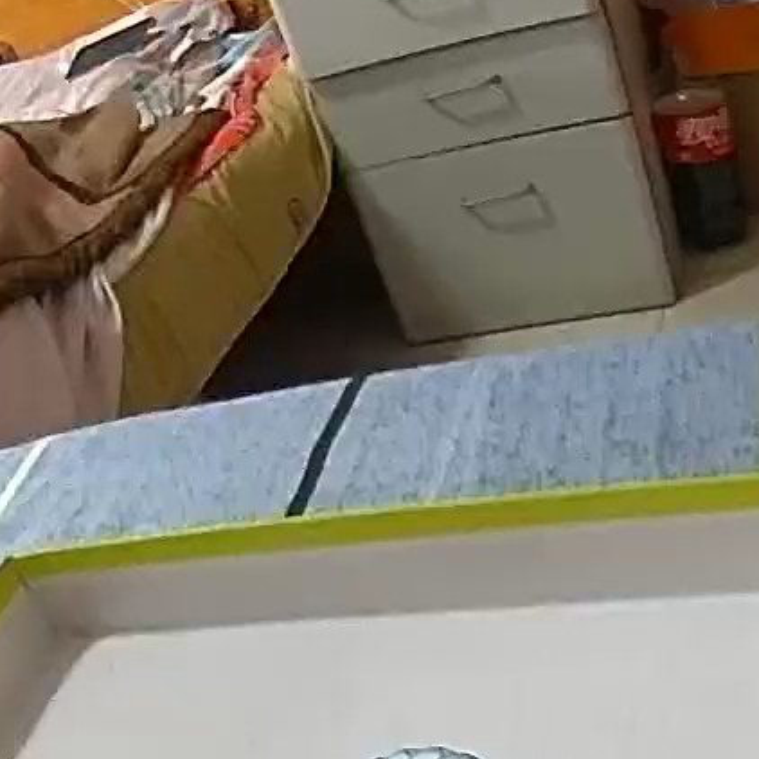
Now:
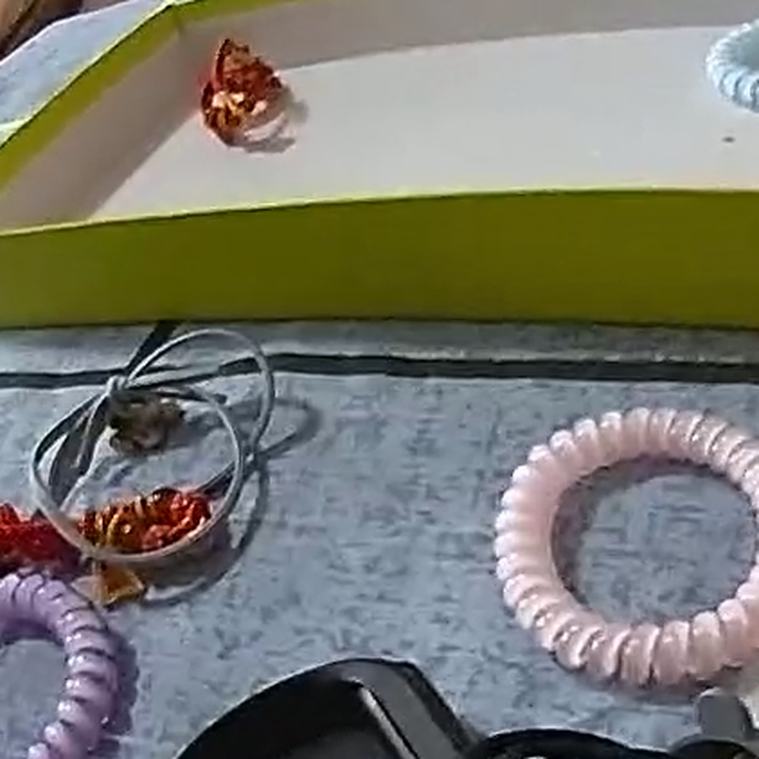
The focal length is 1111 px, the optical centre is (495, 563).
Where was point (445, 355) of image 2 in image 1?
out of view
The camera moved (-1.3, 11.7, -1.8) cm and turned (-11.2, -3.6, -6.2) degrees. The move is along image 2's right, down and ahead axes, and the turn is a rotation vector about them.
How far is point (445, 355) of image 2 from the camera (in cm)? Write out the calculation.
In image 1: out of view, so can't triangulate
Depth by eye ~ 22.0 cm
